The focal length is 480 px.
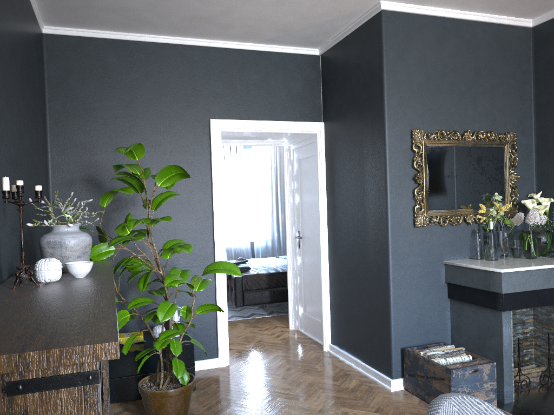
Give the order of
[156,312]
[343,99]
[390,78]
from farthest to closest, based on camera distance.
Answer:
[343,99] → [390,78] → [156,312]

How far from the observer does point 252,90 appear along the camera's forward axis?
4.53 metres

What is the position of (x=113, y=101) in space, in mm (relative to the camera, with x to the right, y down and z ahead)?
(-1401, -975, 4121)

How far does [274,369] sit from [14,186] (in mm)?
2976

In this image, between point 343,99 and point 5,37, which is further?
point 343,99

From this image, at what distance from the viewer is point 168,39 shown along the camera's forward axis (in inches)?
168

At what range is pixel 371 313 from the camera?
400 centimetres

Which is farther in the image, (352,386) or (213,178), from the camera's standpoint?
(213,178)

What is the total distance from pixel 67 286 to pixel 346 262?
115 inches

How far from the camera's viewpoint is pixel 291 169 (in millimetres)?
5628

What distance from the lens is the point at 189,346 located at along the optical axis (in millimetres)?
3818

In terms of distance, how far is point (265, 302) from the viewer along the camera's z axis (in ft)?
21.0

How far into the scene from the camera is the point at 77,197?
403 cm

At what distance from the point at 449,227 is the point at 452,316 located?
2.38 feet

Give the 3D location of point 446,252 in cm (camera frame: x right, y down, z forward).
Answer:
(138, 30, 390)

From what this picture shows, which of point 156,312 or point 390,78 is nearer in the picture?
point 156,312

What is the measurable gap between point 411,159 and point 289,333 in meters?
2.66

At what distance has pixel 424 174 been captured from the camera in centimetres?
378

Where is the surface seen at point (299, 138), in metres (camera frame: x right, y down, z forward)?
(0.24, -0.84, 5.22)

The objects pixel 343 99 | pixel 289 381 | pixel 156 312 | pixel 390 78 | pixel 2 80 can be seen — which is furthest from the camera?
pixel 343 99

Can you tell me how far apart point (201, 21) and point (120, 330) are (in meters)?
2.70

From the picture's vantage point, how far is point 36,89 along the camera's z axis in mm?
3475

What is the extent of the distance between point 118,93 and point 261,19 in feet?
4.51
